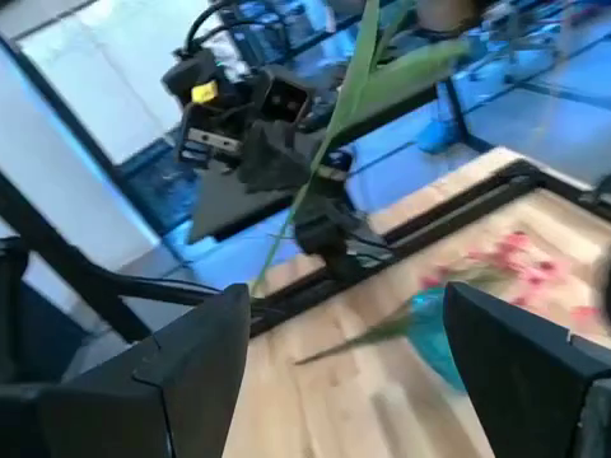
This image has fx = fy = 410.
Estimate the distance from the camera to the spot at pixel <68, 111>. [meters]
2.66

Which one is less deep in the scene, the spot at pixel <582, 158> or the spot at pixel <460, 200>?
spot at pixel <460, 200>

Let me know the depth of the spot at pixel <574, 276>. [meters]
0.53

Tell me the distance from the viewpoint to the spot at pixel <592, 61>. [meters]
2.73

